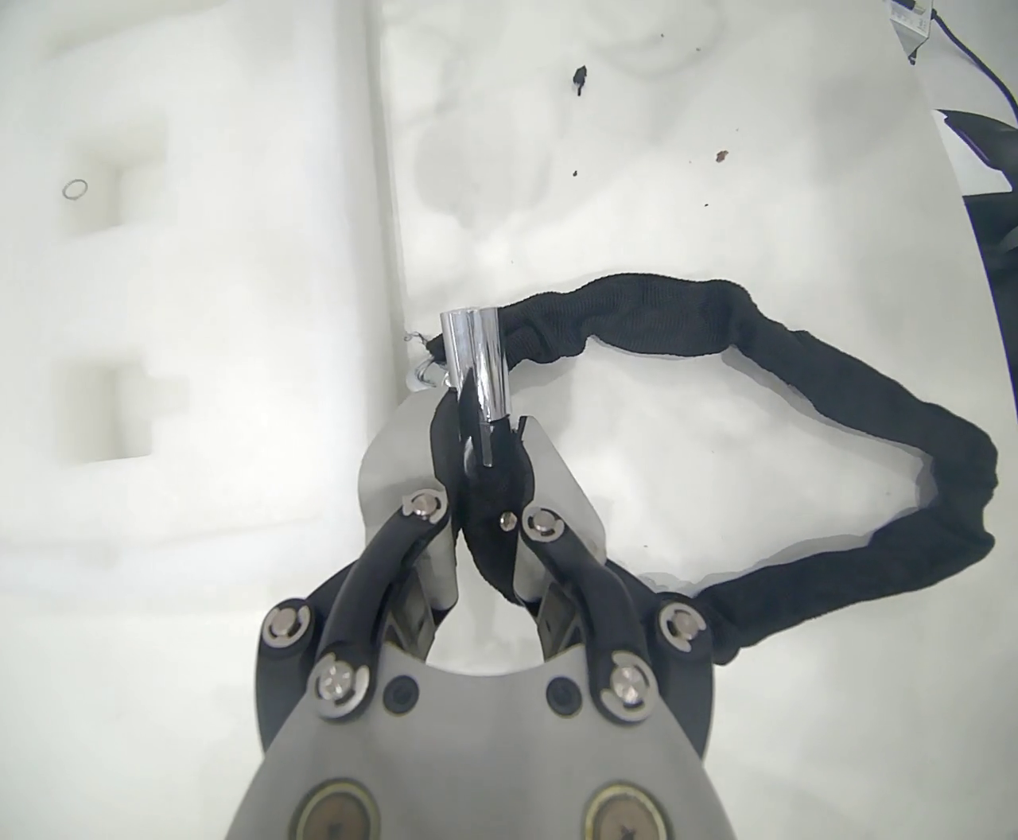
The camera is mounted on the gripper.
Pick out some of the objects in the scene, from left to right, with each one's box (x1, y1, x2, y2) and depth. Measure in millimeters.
- white foam block: [0, 0, 398, 553]; 135 mm
- white foam block: [383, 0, 1018, 840]; 165 mm

